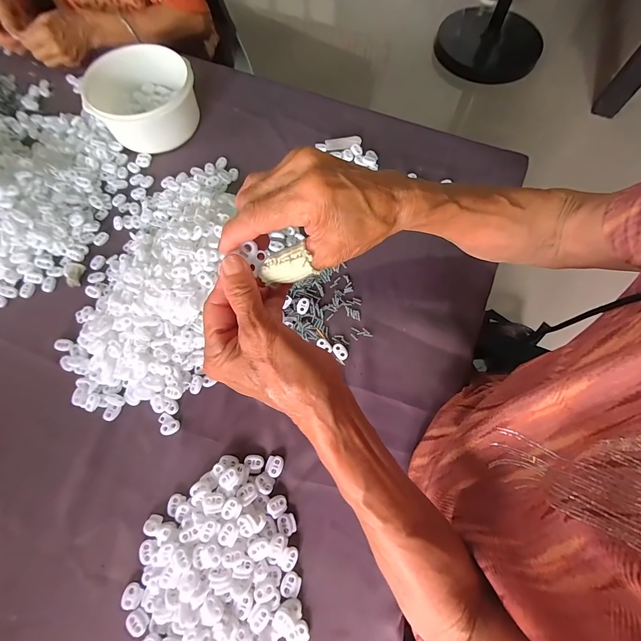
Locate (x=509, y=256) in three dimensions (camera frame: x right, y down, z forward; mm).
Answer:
(183, -62, 320)

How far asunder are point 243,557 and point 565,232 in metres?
0.438

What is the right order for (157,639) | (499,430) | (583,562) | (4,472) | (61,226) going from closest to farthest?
(583,562) → (499,430) → (157,639) → (4,472) → (61,226)

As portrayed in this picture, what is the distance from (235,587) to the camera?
33.1cm

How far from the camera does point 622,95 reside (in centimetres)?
117.9

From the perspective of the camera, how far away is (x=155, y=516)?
36.2 cm

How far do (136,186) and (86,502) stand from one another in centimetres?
43.7

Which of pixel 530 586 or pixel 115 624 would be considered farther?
pixel 115 624

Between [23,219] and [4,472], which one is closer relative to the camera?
[4,472]

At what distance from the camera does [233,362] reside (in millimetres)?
205

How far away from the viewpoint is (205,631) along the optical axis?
318mm

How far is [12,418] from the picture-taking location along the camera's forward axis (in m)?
0.398

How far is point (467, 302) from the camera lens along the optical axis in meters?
0.445

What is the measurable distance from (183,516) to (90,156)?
535 millimetres

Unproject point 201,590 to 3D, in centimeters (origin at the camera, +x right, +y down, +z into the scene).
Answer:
(-11.7, 26.5, 32.4)

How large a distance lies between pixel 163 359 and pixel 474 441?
34.8cm

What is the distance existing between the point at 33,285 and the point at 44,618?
0.387 metres

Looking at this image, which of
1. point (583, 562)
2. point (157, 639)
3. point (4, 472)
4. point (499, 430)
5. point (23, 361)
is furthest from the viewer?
point (23, 361)

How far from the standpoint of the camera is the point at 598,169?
1.544 m

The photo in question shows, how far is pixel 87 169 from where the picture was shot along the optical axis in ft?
1.657

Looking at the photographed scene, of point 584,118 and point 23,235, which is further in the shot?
point 584,118

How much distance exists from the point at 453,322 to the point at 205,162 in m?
0.455

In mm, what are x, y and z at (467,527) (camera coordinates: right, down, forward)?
(119, 167, 267)
